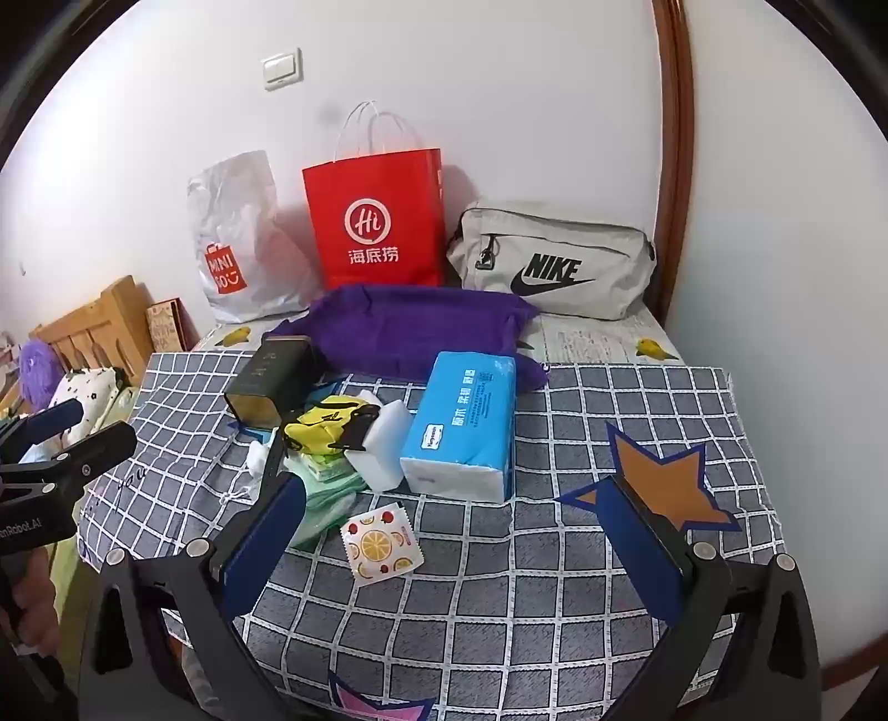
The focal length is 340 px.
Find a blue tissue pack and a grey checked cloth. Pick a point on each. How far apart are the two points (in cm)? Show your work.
Blue tissue pack: at (458, 446), depth ≈ 28.1 cm
Grey checked cloth: at (522, 617), depth ≈ 20.5 cm
Gap across the image ≈ 13.0 cm
Depth gap = 28.1 - 20.5 = 7.6 cm
Total distance = sqrt(gap across the image^2 + depth gap^2) = sqrt(13.0^2 + 7.6^2) = 15.1 cm
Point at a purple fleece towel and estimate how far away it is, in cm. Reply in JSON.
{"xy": [383, 331], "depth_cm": 53.0}
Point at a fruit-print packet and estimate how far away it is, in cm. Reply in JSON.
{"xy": [381, 542], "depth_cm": 26.6}
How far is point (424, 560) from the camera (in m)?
0.258
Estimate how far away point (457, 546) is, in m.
0.266
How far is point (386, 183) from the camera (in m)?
0.494
